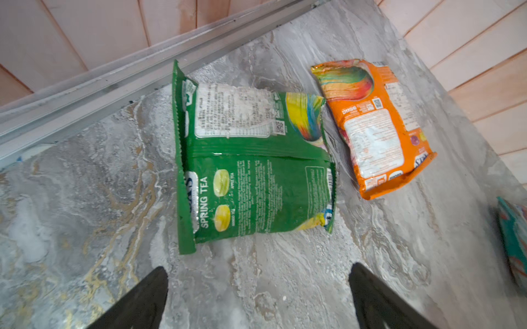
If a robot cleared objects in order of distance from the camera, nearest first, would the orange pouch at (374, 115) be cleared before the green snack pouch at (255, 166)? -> no
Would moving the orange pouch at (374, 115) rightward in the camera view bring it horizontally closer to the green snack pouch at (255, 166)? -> no
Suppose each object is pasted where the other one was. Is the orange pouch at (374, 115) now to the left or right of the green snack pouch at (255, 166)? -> left
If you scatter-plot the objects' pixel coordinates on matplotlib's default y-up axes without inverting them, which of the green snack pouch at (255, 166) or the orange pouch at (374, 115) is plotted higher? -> the green snack pouch
